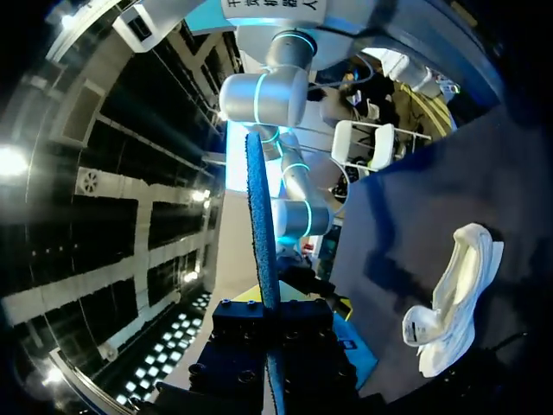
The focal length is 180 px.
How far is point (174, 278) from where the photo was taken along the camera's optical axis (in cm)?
544.7

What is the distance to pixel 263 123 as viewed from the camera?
36.4cm

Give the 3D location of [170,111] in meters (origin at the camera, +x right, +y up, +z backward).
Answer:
(-3.170, 3.057, -4.278)

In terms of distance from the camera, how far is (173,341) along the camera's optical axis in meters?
3.817

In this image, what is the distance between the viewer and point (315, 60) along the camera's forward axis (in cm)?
40.6

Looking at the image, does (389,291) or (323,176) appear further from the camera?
(323,176)

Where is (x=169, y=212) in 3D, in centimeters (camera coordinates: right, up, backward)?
(-333.9, -1.7, -513.2)

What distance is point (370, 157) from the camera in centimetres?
191.8

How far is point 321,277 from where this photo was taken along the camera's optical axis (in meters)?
1.907

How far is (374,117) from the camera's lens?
61.16 inches

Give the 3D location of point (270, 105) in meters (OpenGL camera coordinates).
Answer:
(-0.010, 0.208, -0.314)

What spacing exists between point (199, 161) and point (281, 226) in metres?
6.755

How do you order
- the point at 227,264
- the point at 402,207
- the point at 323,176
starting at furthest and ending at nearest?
the point at 227,264, the point at 323,176, the point at 402,207

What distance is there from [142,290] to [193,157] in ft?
15.598

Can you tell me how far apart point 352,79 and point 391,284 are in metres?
2.382

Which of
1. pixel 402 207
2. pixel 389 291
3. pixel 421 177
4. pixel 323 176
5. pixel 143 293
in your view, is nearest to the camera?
pixel 421 177

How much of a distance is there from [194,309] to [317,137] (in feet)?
23.549

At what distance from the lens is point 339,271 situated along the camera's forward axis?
0.893m

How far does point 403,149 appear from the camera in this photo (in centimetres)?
143.6

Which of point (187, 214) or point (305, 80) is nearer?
point (305, 80)

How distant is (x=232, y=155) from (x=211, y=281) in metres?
7.211

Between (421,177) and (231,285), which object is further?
(231,285)

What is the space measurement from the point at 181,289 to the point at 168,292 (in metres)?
0.763
